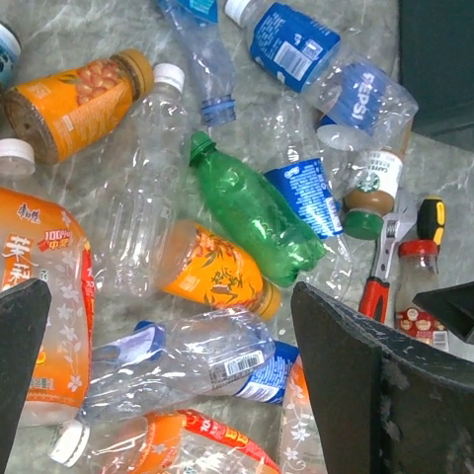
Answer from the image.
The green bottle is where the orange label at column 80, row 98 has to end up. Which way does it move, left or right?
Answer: Right.
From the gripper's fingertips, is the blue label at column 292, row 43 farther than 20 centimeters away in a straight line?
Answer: Yes.
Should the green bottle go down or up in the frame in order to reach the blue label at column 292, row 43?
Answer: Up.
